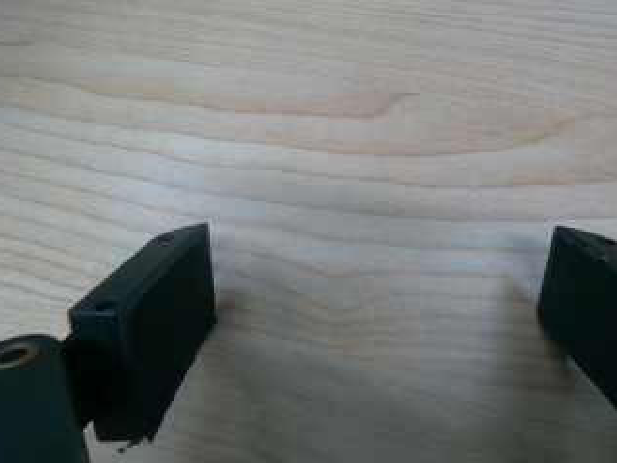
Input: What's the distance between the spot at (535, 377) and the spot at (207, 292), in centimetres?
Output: approx. 7.5 cm
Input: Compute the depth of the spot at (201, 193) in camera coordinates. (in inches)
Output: approx. 4.7 in
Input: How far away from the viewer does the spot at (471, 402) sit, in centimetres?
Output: approx. 9.0 cm
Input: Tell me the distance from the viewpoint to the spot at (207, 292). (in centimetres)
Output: approx. 8.6 cm
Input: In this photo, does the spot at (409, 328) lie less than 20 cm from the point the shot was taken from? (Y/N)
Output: Y
